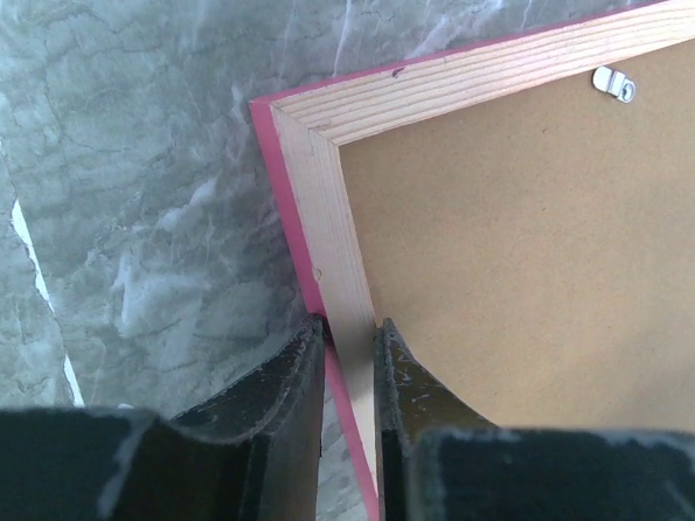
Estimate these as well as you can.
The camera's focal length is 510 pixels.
* **the surface at x=347, y=243 depth estimate (metres):** 0.144
* **camera range to the surface at x=81, y=373 (metres):** 0.133
* **the surface at x=513, y=231 z distance from camera (metres):** 0.178
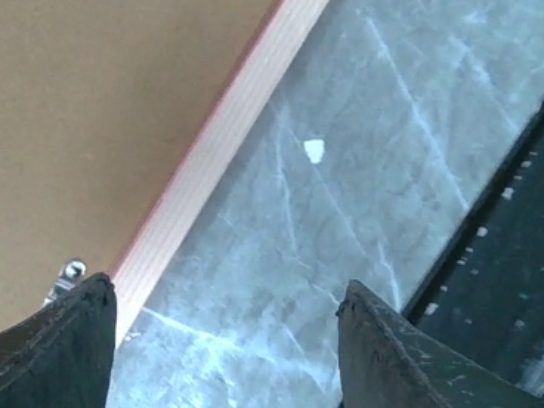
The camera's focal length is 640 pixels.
* **the surface at x=173, y=70 depth estimate (metres):** 0.244
* **camera range to the surface at x=334, y=135 (metres):** 0.263
* **the surface at x=451, y=155 z distance from camera (metres):** 0.278
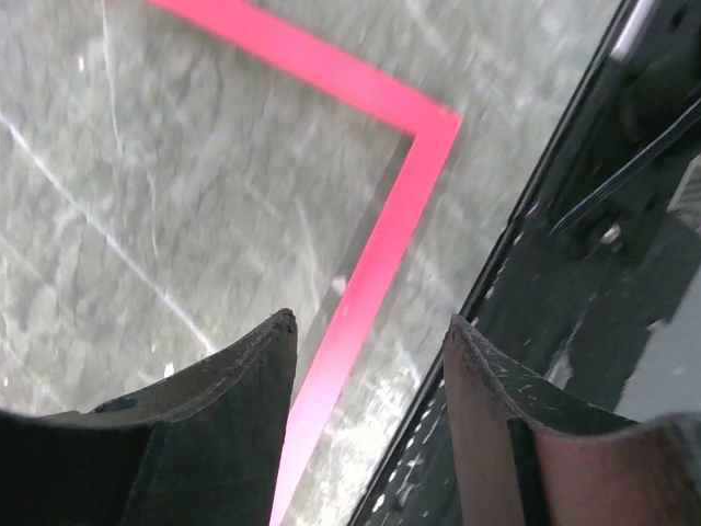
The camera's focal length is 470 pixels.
* **the surface at x=427, y=275 depth estimate (metres):** 0.284
* **camera range to the surface at x=359, y=415 (metres):** 0.283
* **the surface at x=157, y=122 z distance from camera (metres):** 0.268
